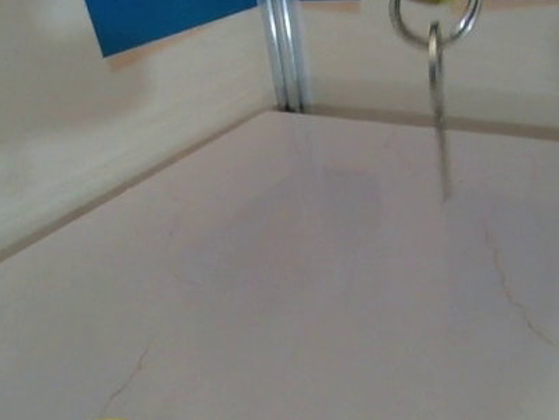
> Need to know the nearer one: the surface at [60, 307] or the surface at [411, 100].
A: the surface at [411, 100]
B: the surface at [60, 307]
B
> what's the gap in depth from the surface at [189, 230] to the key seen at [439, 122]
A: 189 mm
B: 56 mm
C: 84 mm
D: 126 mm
D
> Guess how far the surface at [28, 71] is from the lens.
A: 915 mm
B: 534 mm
B
